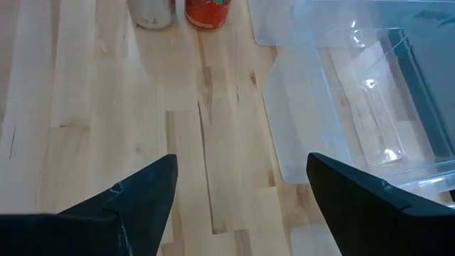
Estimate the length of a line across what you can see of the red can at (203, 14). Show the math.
Physical size ≈ 5.9 cm
Edges: (185, 14), (227, 14)
Apparent size = 227 − 185 = 42 px
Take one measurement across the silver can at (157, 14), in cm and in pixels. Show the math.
Physical size ≈ 5.7 cm
Edges: (131, 14), (174, 14)
Apparent size = 174 − 131 = 43 px
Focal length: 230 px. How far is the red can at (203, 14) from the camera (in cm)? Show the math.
Depth = focal length × physical size / apparent size = 230 × 5.9 / 42 = 32.3 cm
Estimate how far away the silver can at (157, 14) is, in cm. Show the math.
Depth = focal length × physical size / apparent size = 230 × 5.7 / 43 = 30.5 cm
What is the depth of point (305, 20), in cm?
19.5
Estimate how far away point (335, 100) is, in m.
0.357
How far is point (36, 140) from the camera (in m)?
0.259
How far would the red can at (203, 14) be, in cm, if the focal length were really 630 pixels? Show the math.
Depth = focal length × physical size / apparent size = 630 × 5.9 / 42 = 88.5 cm
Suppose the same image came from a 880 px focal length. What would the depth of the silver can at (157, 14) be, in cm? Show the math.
Depth = focal length × physical size / apparent size = 880 × 5.7 / 43 = 116.7 cm
